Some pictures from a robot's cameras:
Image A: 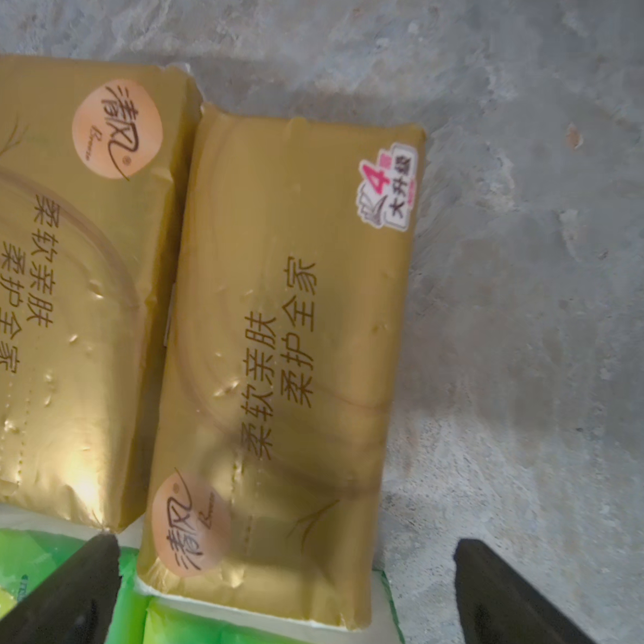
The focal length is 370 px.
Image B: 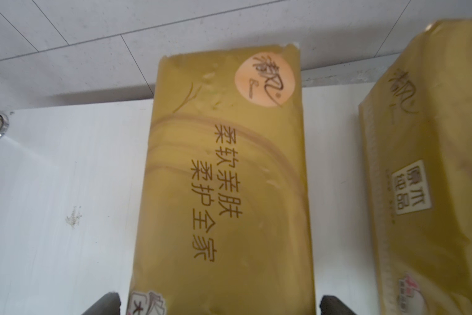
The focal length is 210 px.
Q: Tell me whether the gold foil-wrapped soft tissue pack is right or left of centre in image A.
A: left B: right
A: A
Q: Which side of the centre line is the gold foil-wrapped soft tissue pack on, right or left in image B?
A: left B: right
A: B
